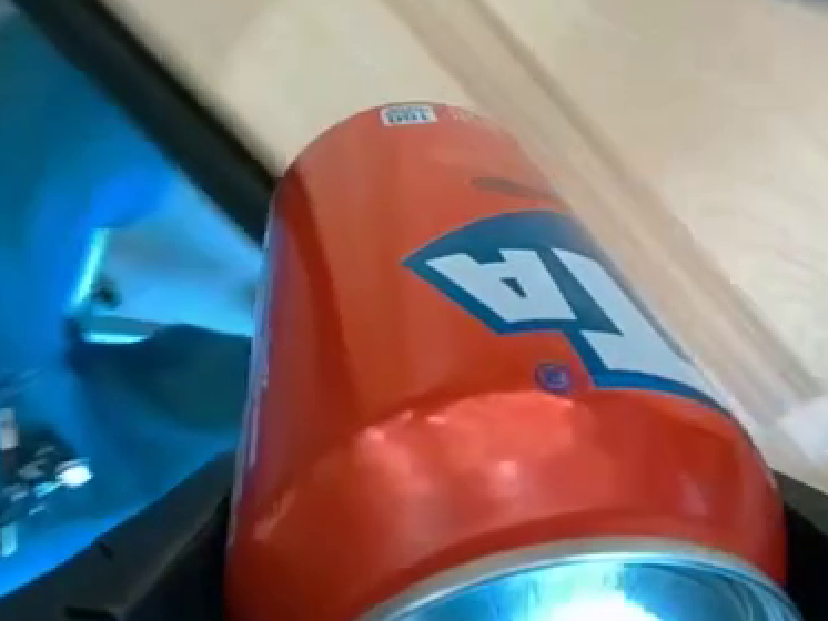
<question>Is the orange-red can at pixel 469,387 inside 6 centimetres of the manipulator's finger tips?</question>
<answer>yes</answer>
